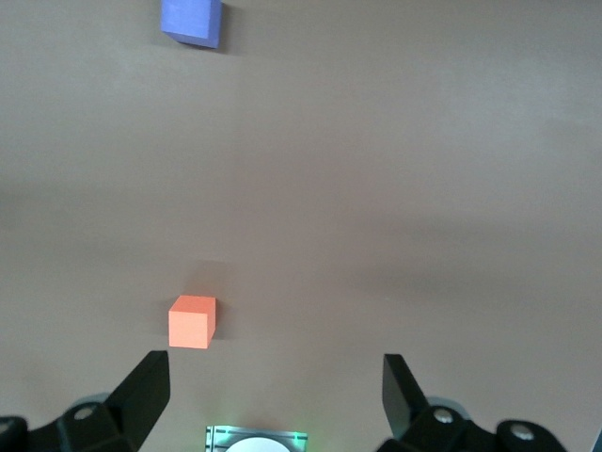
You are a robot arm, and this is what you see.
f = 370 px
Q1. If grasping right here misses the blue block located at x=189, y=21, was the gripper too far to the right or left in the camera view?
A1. right

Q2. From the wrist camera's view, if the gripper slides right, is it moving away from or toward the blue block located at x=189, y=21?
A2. away from

